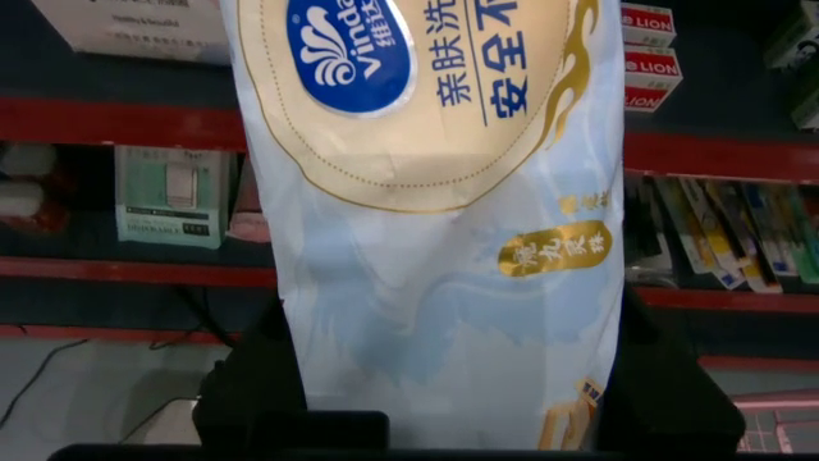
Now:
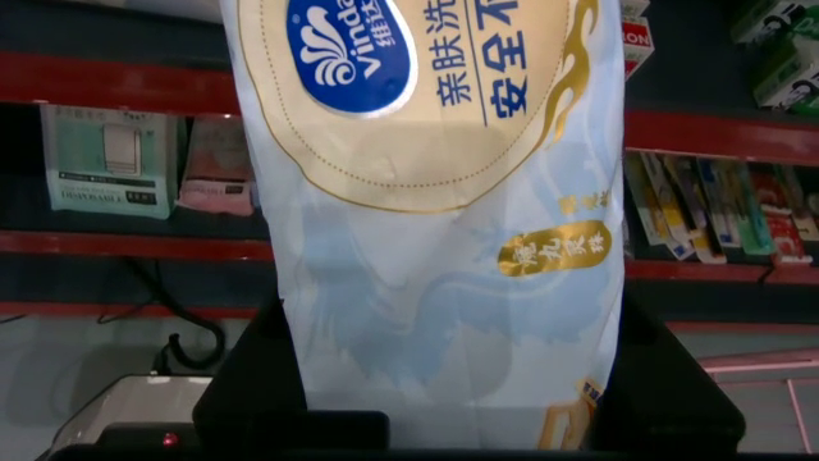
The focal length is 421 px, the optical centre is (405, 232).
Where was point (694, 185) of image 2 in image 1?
[740, 211]
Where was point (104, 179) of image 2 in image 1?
[164, 213]
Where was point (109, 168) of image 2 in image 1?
[169, 202]
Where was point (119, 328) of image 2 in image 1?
[169, 354]
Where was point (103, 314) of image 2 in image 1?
[155, 340]
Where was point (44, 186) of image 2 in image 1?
[113, 219]
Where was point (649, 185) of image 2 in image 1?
[691, 211]
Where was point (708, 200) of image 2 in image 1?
[757, 227]
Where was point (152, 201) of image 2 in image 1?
[206, 232]
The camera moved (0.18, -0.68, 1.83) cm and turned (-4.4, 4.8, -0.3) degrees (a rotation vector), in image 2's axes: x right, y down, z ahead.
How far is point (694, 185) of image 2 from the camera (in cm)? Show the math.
Match in image 1: (740, 211)
Lens distortion: small
Without the rotation = (740, 211) rotated by (4.4, -4.8, 0.3) degrees = (688, 182)
Shift in x = 688 − 694 = -6 px, too small to triangulate
Estimated depth ≈ 82.8 cm
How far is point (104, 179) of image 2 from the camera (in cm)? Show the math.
Match in image 1: (164, 213)
Lens distortion: small
Without the rotation = (164, 213) rotated by (4.4, -4.8, 0.3) degrees = (113, 177)
Shift in x = 113 − 104 = 9 px, too small to triangulate
Estimated depth ≈ 65.7 cm
